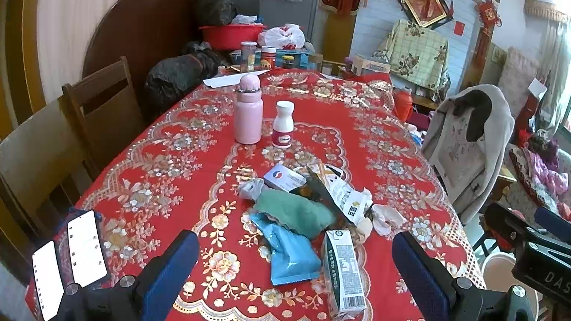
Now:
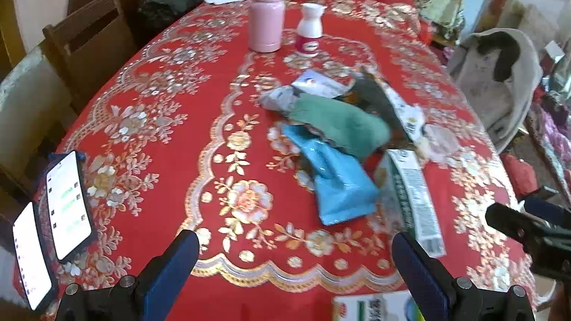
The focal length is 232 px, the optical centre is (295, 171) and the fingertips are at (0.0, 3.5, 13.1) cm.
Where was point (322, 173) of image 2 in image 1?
[276, 249]
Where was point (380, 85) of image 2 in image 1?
[324, 181]
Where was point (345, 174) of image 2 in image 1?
[291, 250]
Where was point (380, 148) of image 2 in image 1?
[327, 228]
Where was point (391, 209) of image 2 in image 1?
[327, 276]
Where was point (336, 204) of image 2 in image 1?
[282, 271]
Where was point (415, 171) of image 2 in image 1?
[347, 246]
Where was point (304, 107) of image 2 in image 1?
[264, 200]
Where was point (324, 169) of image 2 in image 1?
[278, 246]
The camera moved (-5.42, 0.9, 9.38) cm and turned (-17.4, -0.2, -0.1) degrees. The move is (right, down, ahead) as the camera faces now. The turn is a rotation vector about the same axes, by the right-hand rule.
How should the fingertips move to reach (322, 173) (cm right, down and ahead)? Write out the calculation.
Same point in image 1: (276, 249)
Lens distortion: small
With the camera's turn undone = (276, 249) rotated by (17.4, 0.2, 0.1) degrees = (278, 176)
Disparity in x = 278 − 322 = -44 px
Pixels from centre = 278 − 295 = -17 px
Depth = (focal length × move right − pixels from centre × move ahead) ÷ disparity = (232 × (-5.42) − (-17) × 9.38) ÷ (-44) = (-1257.44 − (-159.46)) ÷ (-44) = -1097.98 ÷ (-44) = 25.0 cm
Right of the camera = (x − centre x) × depth ÷ focal length = (322 − 295) × 25.0 ÷ 232 = 2.9 cm
Down from the camera = (y − centre y) × depth ÷ focal length = (173 − 171) × 25.0 ÷ 232 = 0.2 cm
From the fingertips = (right, down, depth) − fingertips = (2.9, 0.2, 25.0) − (0.0, 3.5, 13.1) = (2.9, -3.3, 11.9) cm
If I closed now, would that point be between the fingertips? no
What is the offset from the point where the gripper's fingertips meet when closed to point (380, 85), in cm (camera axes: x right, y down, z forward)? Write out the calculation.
Same point in image 1: (324, 181)
Lens distortion: too large to triangulate
Estimated depth ≈ 23.0 cm
Right of the camera ≈ 9.4 cm
Down from the camera ≈ -9.4 cm
From the fingertips = (right, down, depth) − fingertips = (9.4, -9.4, 23.0) − (0.0, 3.5, 13.1) = (9.4, -12.9, 9.9) cm
If I closed now, would that point be between the fingertips? no
